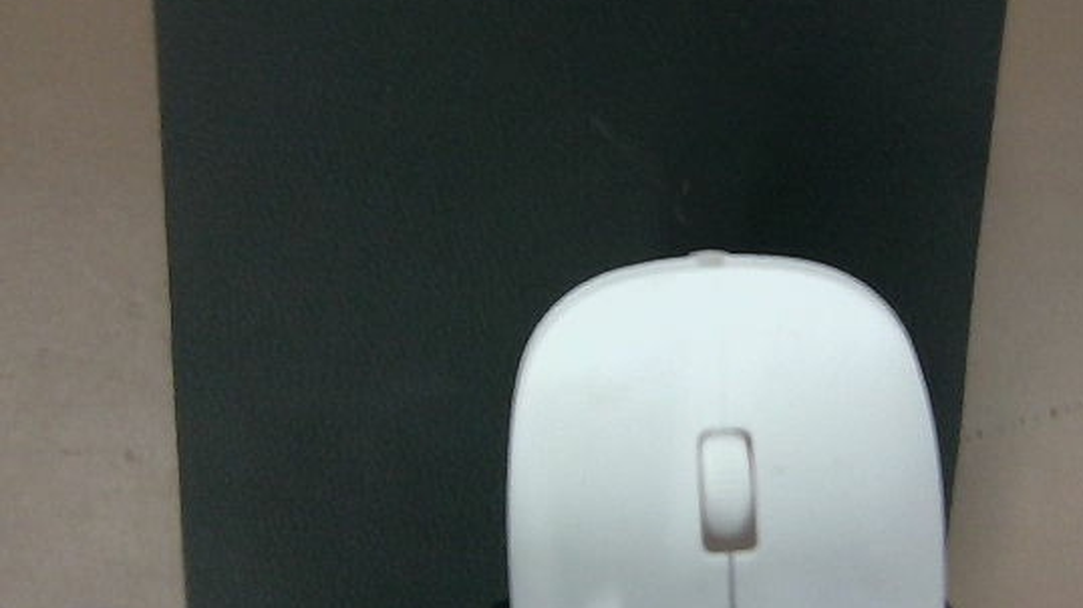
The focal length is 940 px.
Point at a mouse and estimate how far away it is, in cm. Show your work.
Location: (727, 484)
Edges: (508, 521), (943, 521)
Span in the image = 943 - 508 = 435 px
Actual span ≈ 5.7 cm
Distance = focal length * actual span / span in the image = 940 * 5.7 / 435 = 12.3 cm
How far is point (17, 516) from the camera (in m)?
0.195
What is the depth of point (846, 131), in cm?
19.3
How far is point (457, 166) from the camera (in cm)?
18.8
